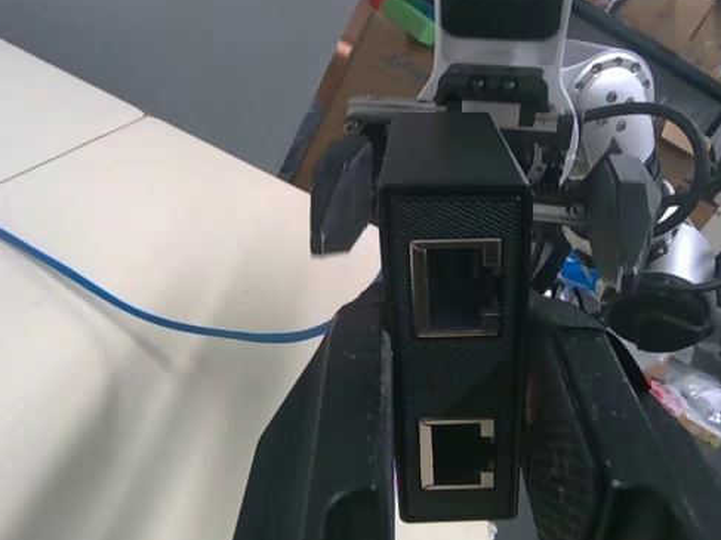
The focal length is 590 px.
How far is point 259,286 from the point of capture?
0.466m

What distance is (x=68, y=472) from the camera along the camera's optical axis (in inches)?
10.63

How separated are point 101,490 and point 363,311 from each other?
237 millimetres

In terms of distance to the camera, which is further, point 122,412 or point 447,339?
point 122,412

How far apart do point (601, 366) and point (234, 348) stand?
34.3 cm

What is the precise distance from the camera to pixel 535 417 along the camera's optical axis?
0.078 meters

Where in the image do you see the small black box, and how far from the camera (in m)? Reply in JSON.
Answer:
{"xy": [459, 298], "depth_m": 0.082}

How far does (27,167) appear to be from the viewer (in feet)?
1.475

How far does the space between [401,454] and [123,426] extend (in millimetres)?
254

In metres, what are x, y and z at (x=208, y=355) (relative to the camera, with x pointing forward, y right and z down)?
(0.373, -0.095, 0.054)

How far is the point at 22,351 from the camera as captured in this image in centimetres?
31.3

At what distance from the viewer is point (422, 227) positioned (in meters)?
0.080

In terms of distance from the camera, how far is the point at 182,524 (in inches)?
10.81

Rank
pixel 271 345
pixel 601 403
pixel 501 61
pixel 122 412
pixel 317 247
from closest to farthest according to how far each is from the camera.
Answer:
pixel 601 403
pixel 317 247
pixel 501 61
pixel 122 412
pixel 271 345

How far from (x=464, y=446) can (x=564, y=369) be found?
26 mm

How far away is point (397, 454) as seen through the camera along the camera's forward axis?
88 millimetres

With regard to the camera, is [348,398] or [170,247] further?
[170,247]

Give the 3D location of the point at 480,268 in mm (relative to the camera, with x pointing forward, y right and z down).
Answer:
(80, 17, 0)
